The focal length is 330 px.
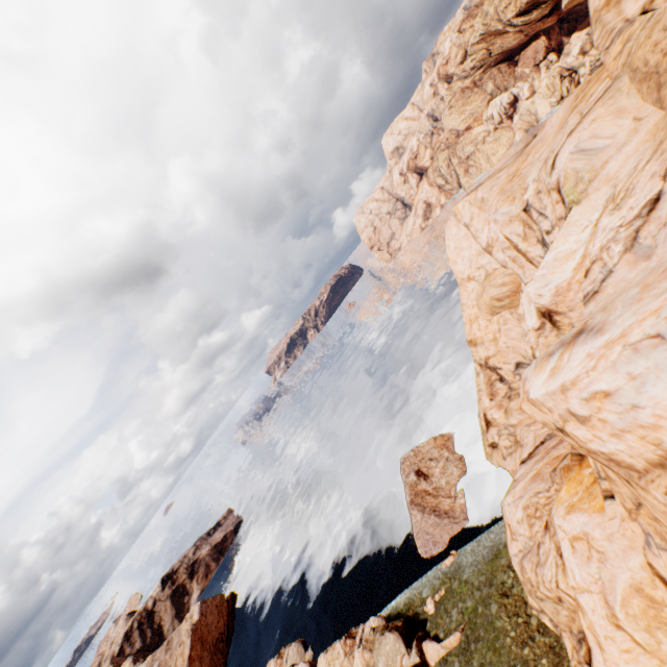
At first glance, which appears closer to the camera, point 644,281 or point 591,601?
point 644,281

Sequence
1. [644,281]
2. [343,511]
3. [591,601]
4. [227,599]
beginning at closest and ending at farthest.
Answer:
[644,281] → [591,601] → [343,511] → [227,599]

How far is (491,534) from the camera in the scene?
28922mm

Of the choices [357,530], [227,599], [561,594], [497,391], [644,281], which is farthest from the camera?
[227,599]

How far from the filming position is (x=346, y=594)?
1554 inches

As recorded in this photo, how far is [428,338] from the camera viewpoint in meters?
66.8

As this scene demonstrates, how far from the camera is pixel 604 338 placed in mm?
7082

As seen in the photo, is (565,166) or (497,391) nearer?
(565,166)

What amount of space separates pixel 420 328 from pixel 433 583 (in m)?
50.6

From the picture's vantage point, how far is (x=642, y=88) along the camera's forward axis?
12906mm

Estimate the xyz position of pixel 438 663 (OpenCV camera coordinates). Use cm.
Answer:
(735, 2315, 2341)

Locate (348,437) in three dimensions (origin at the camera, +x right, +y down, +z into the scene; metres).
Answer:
(3.10, 21.30, 68.50)

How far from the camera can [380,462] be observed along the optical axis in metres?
52.0

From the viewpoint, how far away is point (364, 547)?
42250 mm

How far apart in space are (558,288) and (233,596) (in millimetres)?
74970

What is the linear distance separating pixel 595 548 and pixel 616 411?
39.4ft

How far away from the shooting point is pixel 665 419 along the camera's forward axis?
18.6ft

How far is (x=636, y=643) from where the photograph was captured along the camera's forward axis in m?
12.4

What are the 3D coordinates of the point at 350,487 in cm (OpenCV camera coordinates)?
(282, 2525, 5478)

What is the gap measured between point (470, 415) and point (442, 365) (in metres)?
14.7

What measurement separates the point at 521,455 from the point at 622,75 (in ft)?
79.4

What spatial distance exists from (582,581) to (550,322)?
11376 millimetres

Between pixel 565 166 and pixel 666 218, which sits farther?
pixel 565 166
